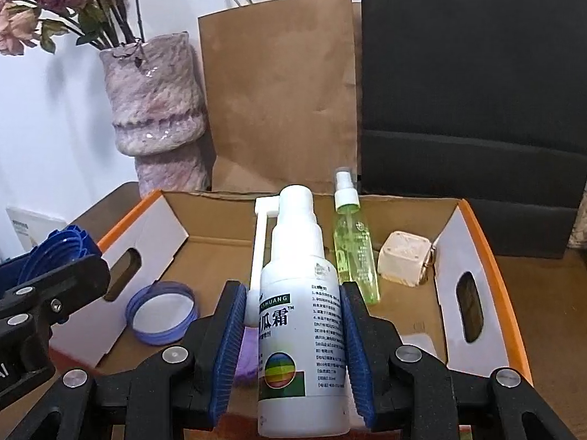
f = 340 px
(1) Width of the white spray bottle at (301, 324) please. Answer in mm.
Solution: 26 mm
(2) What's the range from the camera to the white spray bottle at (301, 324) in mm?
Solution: 96 mm
